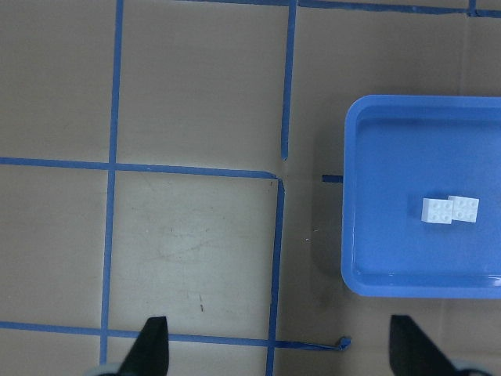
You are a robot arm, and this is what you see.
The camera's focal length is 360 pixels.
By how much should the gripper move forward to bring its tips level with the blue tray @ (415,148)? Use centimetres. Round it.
36 centimetres

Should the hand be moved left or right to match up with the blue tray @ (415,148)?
right

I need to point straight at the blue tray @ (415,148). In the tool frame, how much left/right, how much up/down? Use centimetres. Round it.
right: 21 centimetres and up: 7 centimetres

